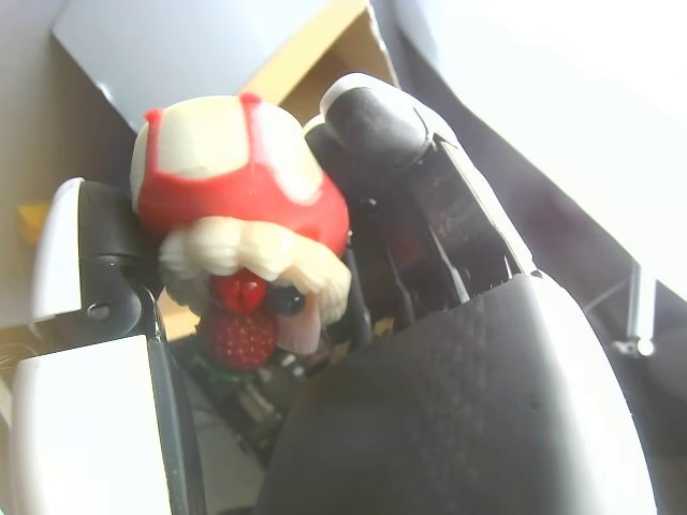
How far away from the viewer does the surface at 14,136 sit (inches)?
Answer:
10.3
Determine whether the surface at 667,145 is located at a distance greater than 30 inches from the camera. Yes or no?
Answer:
No.
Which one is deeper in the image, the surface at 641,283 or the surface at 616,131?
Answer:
surface at 641,283
